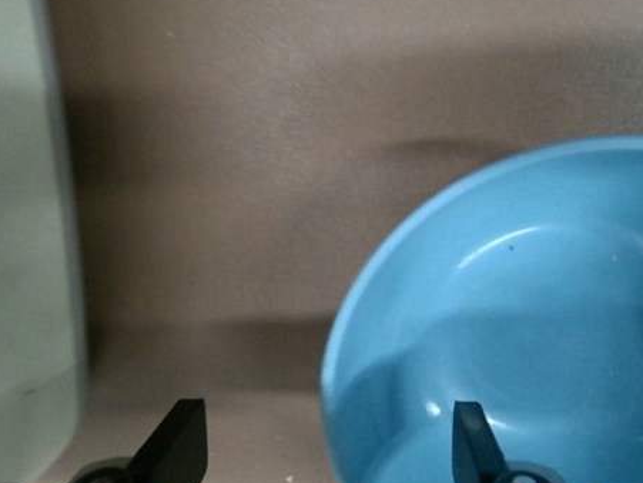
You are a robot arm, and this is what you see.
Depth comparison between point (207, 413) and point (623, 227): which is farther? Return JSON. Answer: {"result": "point (207, 413)"}
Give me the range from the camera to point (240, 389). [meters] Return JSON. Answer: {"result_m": 0.206}
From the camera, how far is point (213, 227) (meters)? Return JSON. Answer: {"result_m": 0.191}
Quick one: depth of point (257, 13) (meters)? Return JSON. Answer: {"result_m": 0.172}
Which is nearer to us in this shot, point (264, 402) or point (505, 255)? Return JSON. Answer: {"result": "point (505, 255)"}
